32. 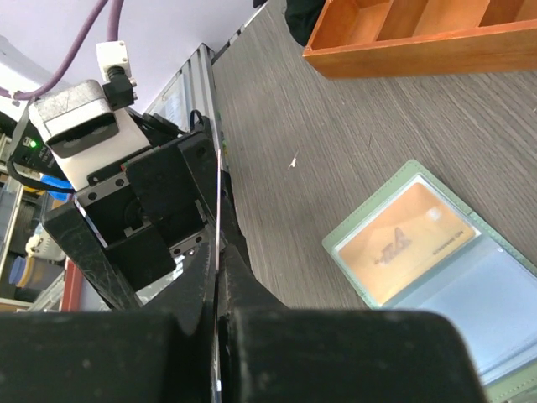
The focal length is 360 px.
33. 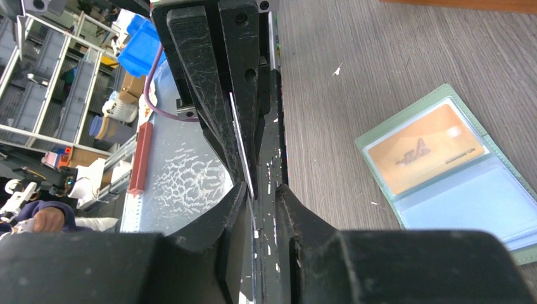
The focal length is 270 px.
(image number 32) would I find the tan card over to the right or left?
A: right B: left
A

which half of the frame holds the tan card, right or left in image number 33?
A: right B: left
A

